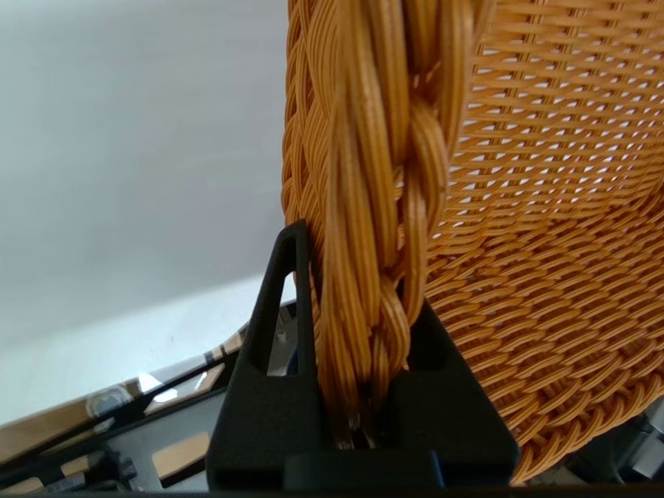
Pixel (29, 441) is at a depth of 13 in.
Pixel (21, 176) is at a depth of 9 in.
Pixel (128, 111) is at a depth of 9 in.
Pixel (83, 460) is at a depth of 14 in.
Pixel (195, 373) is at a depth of 15 in.
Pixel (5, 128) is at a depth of 8 in.
